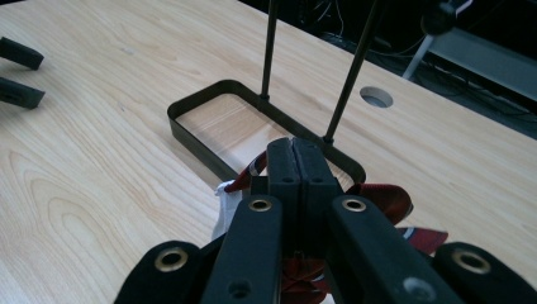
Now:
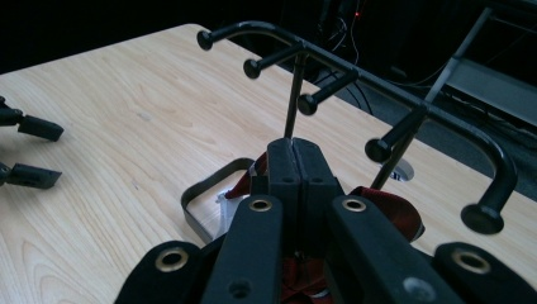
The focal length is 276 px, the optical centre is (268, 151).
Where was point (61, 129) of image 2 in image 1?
[41, 56]
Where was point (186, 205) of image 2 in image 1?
[174, 119]
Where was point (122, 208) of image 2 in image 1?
[108, 126]
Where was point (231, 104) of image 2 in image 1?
[215, 42]
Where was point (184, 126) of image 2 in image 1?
[168, 59]
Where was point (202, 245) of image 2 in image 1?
[189, 155]
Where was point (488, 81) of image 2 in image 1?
[468, 47]
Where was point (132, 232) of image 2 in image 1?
[120, 145]
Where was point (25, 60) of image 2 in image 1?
out of view
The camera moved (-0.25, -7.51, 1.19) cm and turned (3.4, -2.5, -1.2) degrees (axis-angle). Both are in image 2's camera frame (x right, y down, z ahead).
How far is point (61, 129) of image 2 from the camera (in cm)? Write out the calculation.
In image 1: (41, 56)
Lens distortion: small
With the camera's turn undone = (41, 56) rotated by (-3.4, 2.5, 1.2) degrees = (66, 72)
Parallax in y = 72 − 129 = -57 px
Pixels from centre = 72 − 151 = -79 px
Depth = (focal length × move down − pixels from centre × move ahead) / parallax = (276 × (-7.51) − (-79) × 1.19) / (-57) = (-2072.76 − (-94.01)) / (-57) = -1978.75 / (-57) = 34.7 cm
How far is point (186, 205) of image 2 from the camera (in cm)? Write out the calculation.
In image 1: (174, 119)
Lens distortion: small
With the camera's turn undone = (174, 119) rotated by (-3.4, 2.5, 1.2) degrees = (188, 134)
Parallax in y = 134 − 205 = -71 px
Pixels from centre = 134 − 151 = -17 px
Depth = (focal length × move down − pixels from centre × move ahead) / parallax = (276 × (-7.51) − (-17) × 1.19) / (-71) = (-2072.76 − (-20.23)) / (-71) = -2052.53 / (-71) = 28.9 cm
